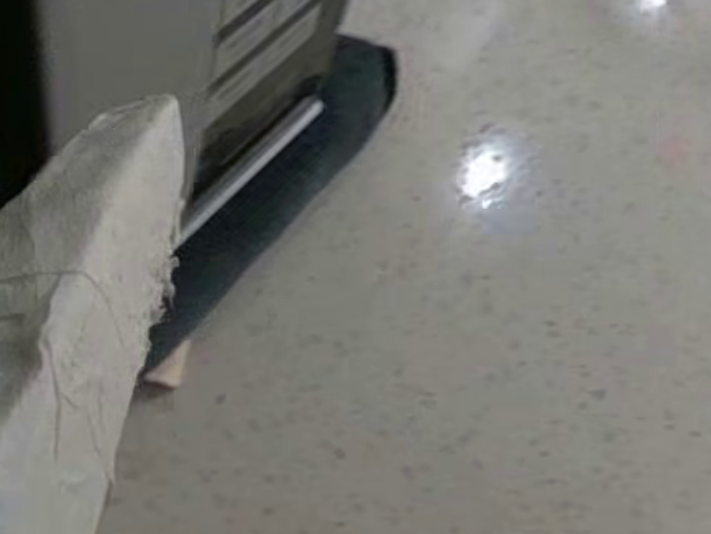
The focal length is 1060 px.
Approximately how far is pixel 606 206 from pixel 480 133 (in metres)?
0.055

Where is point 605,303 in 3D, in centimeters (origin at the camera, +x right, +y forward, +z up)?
(8.8, 37.0, -1.3)

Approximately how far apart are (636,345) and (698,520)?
0.201ft

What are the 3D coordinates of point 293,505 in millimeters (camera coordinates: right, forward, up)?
(-18, 315, -69)

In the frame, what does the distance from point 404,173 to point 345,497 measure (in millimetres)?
120

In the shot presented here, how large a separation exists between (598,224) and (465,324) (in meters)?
0.071

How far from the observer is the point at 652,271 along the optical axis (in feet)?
1.253

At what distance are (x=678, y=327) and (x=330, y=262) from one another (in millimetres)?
127

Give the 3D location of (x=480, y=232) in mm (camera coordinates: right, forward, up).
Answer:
(44, 374, 12)

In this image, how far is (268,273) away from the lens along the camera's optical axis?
353 millimetres

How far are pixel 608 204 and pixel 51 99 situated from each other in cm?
28.4

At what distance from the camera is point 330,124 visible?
1.173ft

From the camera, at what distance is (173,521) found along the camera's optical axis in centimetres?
30.7

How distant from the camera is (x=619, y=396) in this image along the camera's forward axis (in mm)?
354

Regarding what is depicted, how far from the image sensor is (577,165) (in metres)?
0.399

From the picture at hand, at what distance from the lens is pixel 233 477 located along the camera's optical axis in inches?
12.47

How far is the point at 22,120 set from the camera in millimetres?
144

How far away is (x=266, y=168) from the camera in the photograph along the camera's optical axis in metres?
0.341
